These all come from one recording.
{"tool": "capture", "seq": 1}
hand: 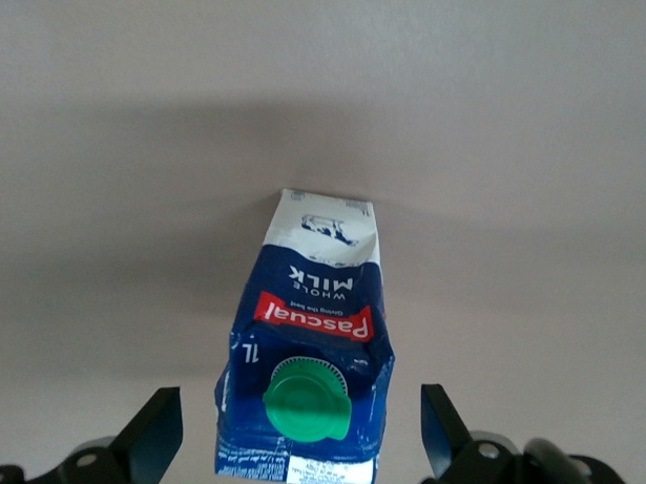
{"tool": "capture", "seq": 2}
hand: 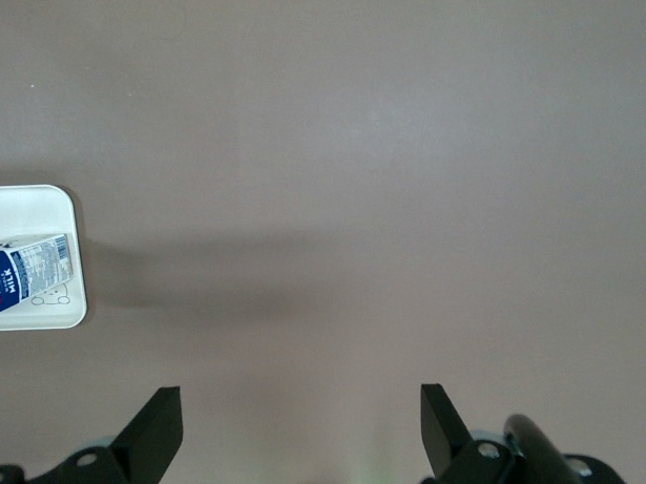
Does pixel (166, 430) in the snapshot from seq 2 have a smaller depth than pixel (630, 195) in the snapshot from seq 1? Yes
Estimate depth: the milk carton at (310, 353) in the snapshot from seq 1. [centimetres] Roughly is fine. 16 cm
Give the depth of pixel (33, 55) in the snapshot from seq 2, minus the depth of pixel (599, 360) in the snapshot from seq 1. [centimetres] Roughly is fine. 18 cm
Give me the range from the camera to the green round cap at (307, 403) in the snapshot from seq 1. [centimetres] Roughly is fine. 16 cm
